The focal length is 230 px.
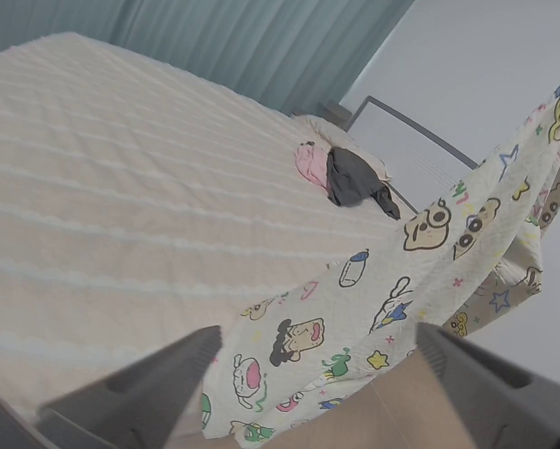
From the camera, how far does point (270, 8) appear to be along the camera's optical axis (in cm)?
119.3

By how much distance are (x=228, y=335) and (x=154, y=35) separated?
170.2 cm

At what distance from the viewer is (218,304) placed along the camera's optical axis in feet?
0.912

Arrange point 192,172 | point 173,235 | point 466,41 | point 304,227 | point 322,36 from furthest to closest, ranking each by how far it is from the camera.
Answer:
point 322,36 > point 466,41 > point 304,227 > point 192,172 > point 173,235

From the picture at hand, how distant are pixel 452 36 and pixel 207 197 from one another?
1.905 meters

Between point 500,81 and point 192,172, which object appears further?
point 500,81

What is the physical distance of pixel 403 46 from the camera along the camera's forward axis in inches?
54.73

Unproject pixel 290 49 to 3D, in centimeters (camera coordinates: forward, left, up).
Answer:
(143.7, -3.8, 125.7)

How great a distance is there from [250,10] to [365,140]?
1.213 metres

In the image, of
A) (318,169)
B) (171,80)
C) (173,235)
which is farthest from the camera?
(171,80)

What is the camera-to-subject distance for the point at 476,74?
94.1cm

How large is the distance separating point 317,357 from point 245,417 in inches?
4.01

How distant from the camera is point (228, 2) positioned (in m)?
1.105

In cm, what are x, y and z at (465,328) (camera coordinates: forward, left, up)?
(21.6, -21.9, -13.1)

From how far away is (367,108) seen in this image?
161.2 centimetres

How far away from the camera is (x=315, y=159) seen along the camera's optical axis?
785mm

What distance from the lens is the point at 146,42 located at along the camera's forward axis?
1.129m

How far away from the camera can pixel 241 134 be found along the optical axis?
30.66 inches

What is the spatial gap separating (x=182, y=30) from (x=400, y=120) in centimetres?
155.0

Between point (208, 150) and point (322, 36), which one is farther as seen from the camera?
point (322, 36)

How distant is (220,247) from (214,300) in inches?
3.63

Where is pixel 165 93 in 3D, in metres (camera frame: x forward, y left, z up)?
(0.717, 0.410, 0.442)

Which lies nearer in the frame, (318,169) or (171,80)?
(318,169)
